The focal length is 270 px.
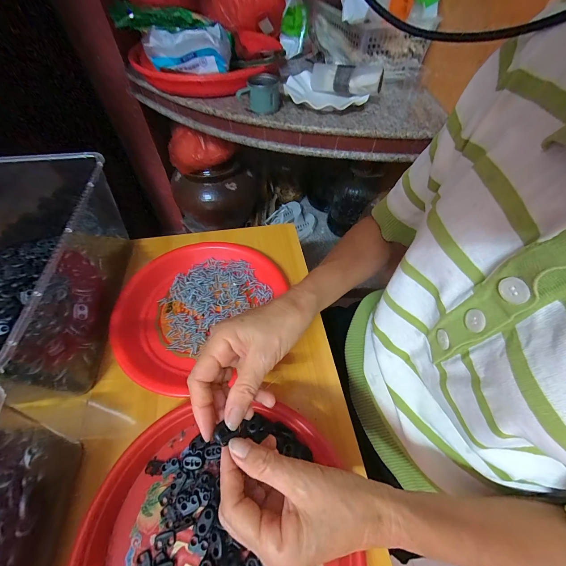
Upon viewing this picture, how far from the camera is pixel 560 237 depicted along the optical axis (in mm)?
150

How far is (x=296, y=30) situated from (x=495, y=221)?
0.806 metres

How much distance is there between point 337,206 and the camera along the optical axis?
3.222 ft

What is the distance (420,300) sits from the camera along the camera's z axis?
26.1cm

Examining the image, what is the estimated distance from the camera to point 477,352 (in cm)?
20.1

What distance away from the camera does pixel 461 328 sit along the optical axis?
0.706 feet

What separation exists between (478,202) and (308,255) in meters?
0.830

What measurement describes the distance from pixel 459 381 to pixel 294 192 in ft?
3.329

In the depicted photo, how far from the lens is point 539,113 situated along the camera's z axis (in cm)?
17.5

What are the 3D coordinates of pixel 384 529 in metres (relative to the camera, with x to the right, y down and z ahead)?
(0.069, 0.168, 0.182)

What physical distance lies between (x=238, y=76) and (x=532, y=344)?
651mm

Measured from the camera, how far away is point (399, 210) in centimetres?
32.4

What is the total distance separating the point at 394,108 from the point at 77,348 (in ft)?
2.359

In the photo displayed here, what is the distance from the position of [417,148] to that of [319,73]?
0.902ft

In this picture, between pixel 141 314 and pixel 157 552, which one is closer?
pixel 157 552

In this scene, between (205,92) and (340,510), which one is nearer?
(340,510)

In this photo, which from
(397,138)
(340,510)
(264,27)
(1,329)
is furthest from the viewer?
(264,27)

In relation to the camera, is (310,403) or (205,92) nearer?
(310,403)

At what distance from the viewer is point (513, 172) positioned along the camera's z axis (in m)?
0.182

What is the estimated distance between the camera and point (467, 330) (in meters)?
0.210

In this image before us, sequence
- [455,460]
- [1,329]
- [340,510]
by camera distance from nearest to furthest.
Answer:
[340,510] < [455,460] < [1,329]

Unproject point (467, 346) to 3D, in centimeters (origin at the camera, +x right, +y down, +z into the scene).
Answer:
(14.6, 5.0, 21.1)

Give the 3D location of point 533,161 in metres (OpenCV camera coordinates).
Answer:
(0.162, -0.079, 0.173)
